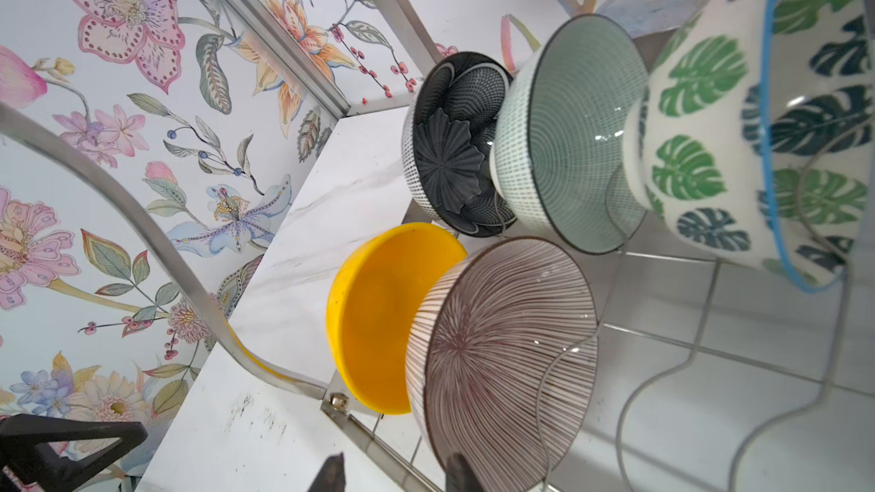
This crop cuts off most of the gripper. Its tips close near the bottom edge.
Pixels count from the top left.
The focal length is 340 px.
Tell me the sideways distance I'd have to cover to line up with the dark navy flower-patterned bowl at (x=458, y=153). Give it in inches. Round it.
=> right 2 in
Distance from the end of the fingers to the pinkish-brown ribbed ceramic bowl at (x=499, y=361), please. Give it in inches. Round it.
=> 5 in
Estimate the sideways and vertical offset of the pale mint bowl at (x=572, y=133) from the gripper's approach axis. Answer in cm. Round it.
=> right 12 cm, then up 7 cm
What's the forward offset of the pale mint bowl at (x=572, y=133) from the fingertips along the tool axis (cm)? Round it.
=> 17 cm
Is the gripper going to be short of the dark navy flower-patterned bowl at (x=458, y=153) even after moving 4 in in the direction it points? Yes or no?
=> yes
